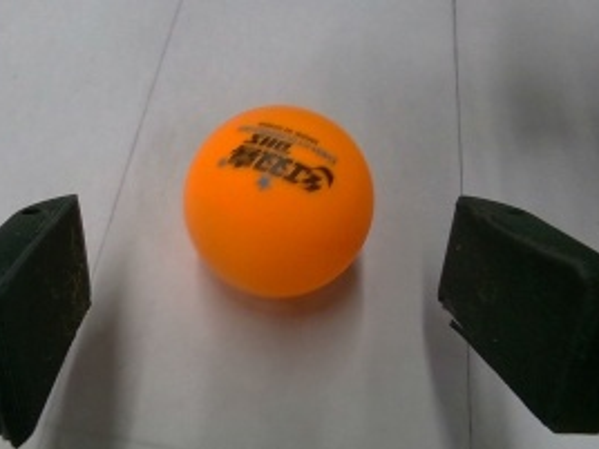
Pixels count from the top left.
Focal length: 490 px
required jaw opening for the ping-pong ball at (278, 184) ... 0.037 m
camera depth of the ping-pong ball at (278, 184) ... 0.086 m
